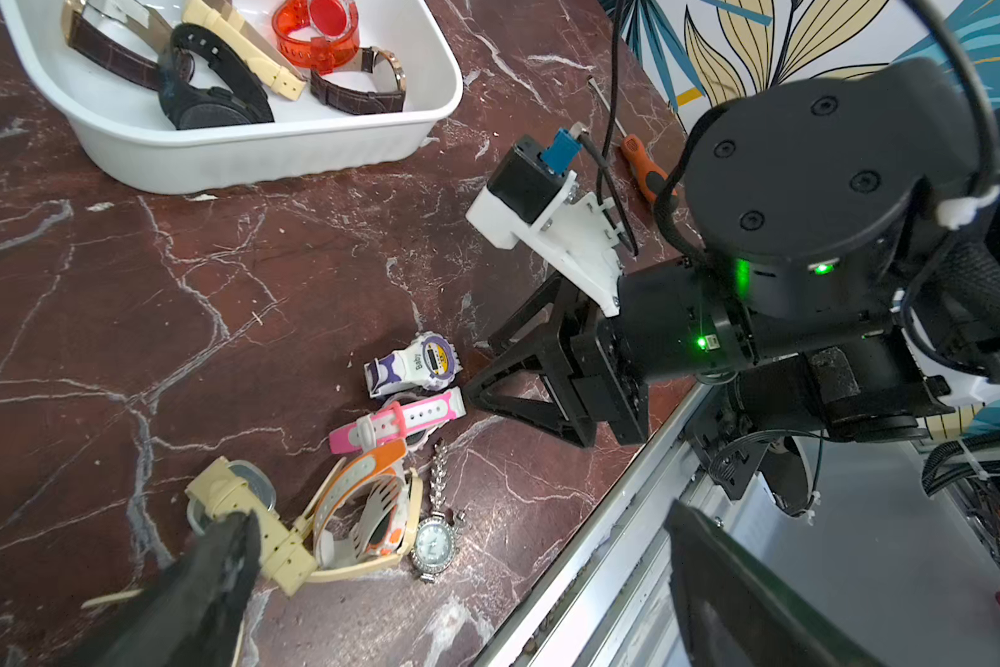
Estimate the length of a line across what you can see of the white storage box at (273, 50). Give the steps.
True size: about 24.5 cm
Edges: (16, 50), (450, 50)
Size in pixels = 450 - 16 = 434 px
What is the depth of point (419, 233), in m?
0.33
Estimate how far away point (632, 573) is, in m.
0.30
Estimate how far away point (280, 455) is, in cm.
23.0
